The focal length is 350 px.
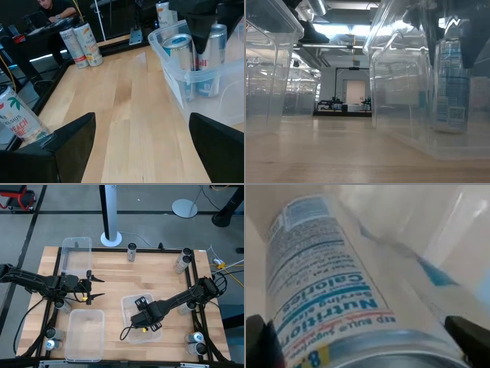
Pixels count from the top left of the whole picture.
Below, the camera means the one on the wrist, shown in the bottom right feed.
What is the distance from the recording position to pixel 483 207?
8.99 inches

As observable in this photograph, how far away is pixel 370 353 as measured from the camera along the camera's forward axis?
7.4cm

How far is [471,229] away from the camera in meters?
0.231

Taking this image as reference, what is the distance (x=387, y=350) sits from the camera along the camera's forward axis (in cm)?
7.5

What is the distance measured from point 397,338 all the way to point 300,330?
0.94 inches

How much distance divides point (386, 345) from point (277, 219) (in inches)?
4.67

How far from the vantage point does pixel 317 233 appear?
0.131m

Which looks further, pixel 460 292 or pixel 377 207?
pixel 460 292

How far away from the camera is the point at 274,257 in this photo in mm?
134

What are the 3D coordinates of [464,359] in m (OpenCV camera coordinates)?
(0.022, 0.019, 0.084)

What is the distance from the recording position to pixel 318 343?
0.078 metres

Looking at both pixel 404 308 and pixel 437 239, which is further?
pixel 437 239

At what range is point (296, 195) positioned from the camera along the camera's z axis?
186 mm

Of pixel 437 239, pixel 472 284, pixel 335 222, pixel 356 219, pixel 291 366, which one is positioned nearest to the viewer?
pixel 291 366

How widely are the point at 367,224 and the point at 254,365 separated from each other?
13.4cm

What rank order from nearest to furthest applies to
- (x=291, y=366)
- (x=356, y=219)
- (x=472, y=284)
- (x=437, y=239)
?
(x=291, y=366) → (x=356, y=219) → (x=437, y=239) → (x=472, y=284)

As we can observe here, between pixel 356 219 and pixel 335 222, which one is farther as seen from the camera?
pixel 356 219

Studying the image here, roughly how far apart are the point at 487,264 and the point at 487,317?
0.129 feet

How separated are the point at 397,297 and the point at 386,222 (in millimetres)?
121

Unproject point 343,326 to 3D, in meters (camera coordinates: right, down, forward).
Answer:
(-0.006, 0.012, 0.081)

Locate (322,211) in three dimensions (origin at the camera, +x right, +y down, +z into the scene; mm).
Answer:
(-21, -30, 158)

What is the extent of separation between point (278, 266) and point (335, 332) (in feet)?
0.162

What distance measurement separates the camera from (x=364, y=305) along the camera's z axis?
0.286 ft
